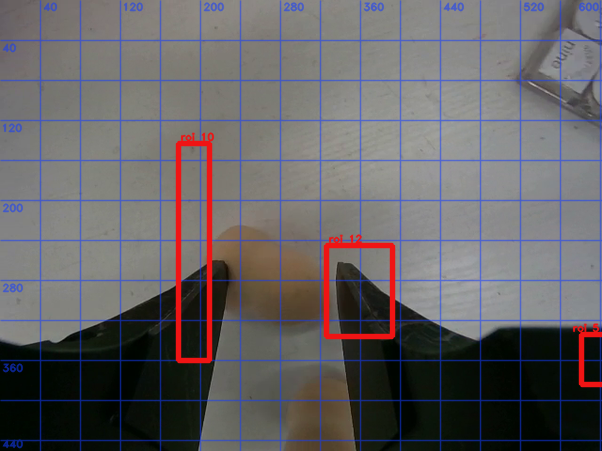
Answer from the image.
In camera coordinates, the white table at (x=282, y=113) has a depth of 17.6 centimetres.
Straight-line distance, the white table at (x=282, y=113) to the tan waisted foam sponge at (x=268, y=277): 7.8 centimetres.
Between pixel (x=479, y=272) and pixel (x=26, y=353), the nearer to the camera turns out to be pixel (x=26, y=353).
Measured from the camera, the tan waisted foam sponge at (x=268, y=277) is 17.3 centimetres away.
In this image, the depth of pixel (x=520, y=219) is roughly 16.5 centimetres.
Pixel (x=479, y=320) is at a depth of 17.2 centimetres.
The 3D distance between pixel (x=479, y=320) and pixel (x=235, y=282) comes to 11.6 centimetres.
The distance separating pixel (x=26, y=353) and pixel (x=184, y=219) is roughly 14.7 centimetres.
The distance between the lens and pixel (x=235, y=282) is 17.8 centimetres.
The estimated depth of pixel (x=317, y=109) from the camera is 17.3 centimetres.
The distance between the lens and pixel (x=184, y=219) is 18.7 centimetres.
